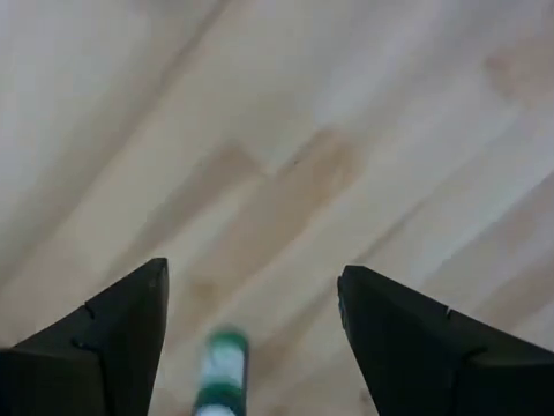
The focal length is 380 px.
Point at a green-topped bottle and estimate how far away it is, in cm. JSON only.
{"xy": [223, 370], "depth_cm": 25.5}
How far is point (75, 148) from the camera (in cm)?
27.0
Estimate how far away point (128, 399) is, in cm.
7.2
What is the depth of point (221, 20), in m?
0.239
